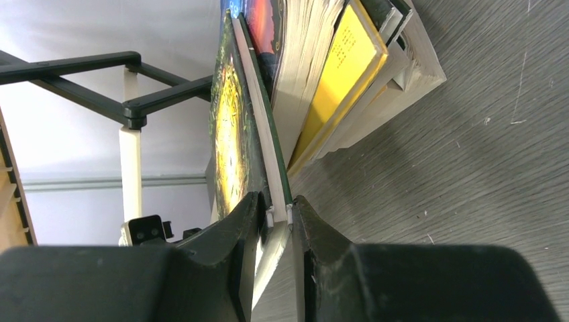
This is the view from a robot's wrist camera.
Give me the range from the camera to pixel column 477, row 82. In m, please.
Its depth is about 0.203 m.
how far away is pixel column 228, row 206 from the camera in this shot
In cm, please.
It's roughly 24.3 cm from the lens.
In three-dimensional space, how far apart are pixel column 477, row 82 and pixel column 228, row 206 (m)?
It comes to 0.209 m.
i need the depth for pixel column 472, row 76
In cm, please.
Pixel column 472, row 76 sits about 20.6 cm away.
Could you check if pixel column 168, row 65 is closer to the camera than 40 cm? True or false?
false
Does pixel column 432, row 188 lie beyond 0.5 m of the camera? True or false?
false
